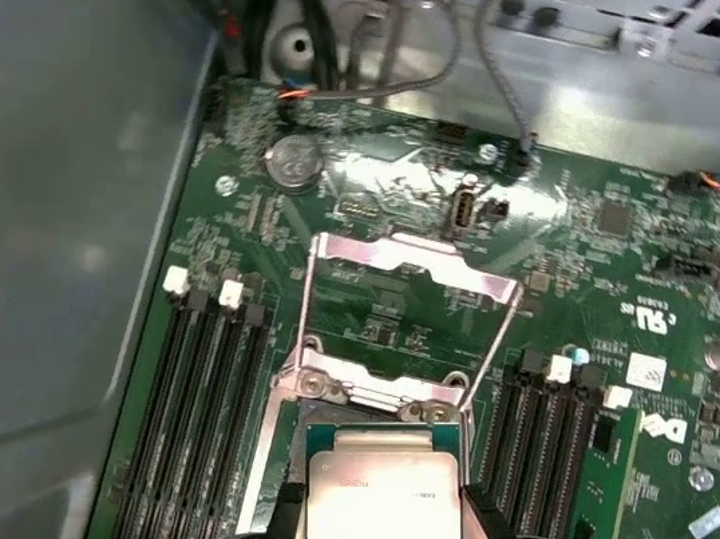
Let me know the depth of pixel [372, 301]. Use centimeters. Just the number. 19.8
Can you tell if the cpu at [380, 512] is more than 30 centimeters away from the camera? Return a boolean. False
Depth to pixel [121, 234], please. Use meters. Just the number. 0.170
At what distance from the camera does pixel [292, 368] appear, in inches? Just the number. 7.3
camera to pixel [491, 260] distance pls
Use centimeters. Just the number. 20.0
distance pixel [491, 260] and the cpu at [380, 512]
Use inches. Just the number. 3.9
